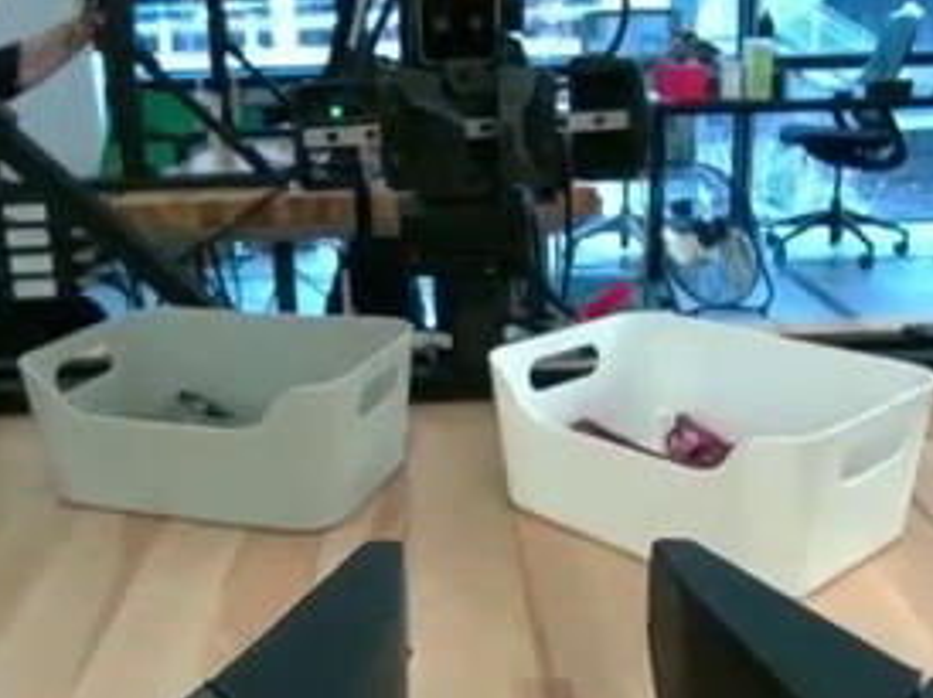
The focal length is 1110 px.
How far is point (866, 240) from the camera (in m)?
4.443
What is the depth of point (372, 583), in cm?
9.6
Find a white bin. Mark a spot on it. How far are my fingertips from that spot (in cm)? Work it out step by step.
Where the fingertips would meet: pixel (554, 601), depth ~ 10.9 cm
White bin: pixel (726, 471), depth ~ 46.9 cm
Forward = object depth - fingertip depth = 46.9 - 10.9 = 36.0 cm
Right of the fingertips ~ 10.8 cm
Down from the fingertips ~ 0.7 cm
Total distance = sqrt(forward**2 + right**2 + down**2) = sqrt(36.0**2 + 10.8**2 + 0.7**2) = 37.6 cm
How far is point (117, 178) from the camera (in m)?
1.885
